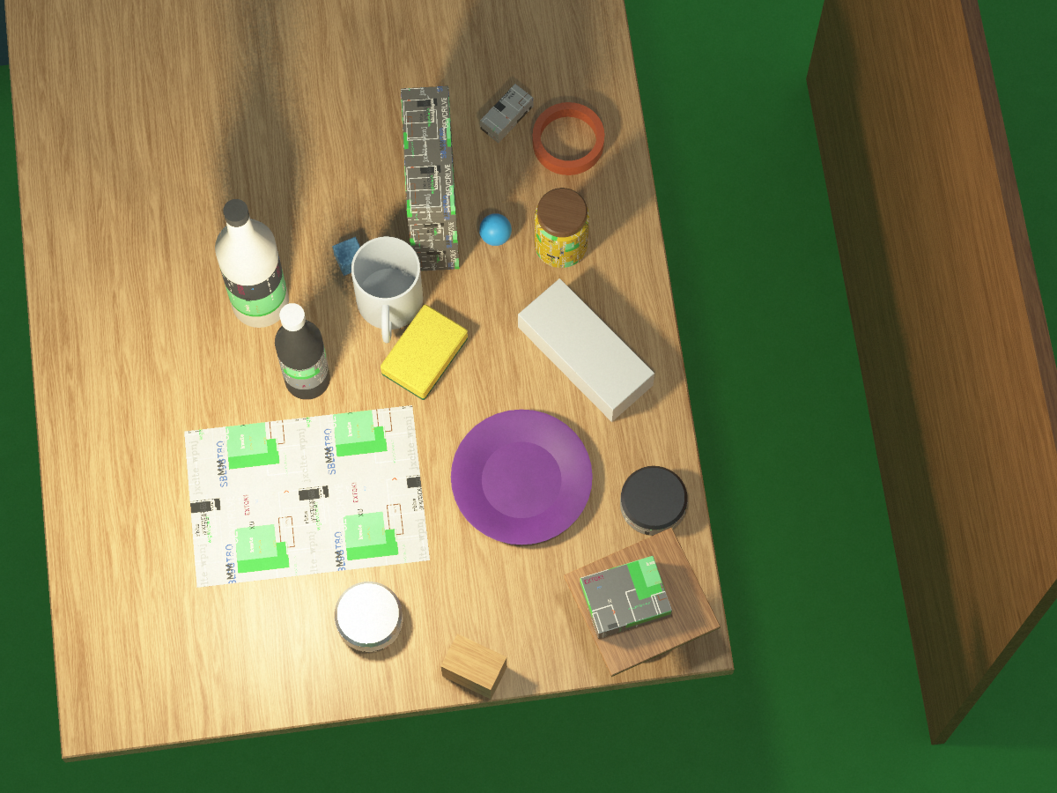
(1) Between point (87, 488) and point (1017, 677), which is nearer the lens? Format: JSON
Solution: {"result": "point (87, 488)"}
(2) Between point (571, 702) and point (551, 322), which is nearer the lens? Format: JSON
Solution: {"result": "point (551, 322)"}
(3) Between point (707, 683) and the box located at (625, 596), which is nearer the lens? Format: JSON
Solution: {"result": "box located at (625, 596)"}
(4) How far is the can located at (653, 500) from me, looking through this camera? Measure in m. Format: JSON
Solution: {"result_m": 3.25}
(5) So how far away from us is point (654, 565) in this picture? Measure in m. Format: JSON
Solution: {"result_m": 3.11}
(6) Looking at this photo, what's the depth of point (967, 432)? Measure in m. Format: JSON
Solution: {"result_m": 3.32}
